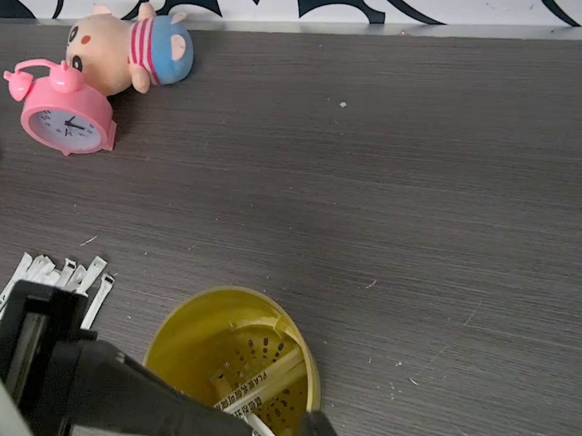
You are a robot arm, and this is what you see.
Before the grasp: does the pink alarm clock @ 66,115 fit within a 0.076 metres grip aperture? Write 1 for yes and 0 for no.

0

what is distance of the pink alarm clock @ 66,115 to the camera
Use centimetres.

48.6

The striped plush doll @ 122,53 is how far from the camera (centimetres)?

51.0

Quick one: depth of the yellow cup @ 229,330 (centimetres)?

30.1

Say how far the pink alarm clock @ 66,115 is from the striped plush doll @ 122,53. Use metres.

0.101

